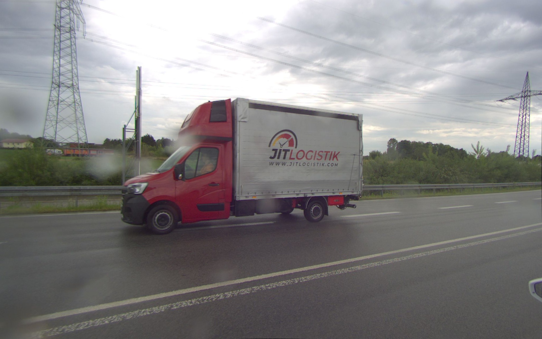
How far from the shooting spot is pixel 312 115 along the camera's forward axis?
26.5 ft

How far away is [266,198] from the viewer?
755 centimetres

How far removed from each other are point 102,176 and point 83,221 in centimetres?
2032

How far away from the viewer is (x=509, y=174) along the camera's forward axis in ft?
127

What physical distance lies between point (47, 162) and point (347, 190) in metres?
28.5

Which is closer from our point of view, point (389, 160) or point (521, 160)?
point (389, 160)

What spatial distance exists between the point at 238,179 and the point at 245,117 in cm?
176

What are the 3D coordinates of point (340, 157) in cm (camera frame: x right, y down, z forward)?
(209, -42, 860)

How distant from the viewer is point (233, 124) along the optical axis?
834cm

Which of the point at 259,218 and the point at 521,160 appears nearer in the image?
the point at 259,218

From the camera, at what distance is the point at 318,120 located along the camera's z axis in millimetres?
8165

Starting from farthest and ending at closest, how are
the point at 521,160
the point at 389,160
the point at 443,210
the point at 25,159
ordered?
the point at 521,160 > the point at 25,159 > the point at 443,210 > the point at 389,160

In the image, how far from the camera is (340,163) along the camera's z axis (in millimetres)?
8553

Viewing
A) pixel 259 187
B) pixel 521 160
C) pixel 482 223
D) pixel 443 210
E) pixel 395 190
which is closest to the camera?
pixel 259 187

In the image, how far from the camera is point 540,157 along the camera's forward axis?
52.3 meters

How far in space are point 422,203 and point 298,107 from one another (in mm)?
9033

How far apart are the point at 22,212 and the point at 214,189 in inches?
265

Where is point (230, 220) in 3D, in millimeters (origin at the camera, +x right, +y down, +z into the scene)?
(-1096, 1216, 7146)

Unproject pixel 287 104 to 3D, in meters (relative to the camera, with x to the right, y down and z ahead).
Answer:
(0.39, -1.76, 7.64)

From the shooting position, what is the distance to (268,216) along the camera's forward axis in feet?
25.2

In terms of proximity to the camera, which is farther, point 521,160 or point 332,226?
point 521,160

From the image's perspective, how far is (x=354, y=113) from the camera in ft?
28.8

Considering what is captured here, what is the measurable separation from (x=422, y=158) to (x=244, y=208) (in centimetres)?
3350
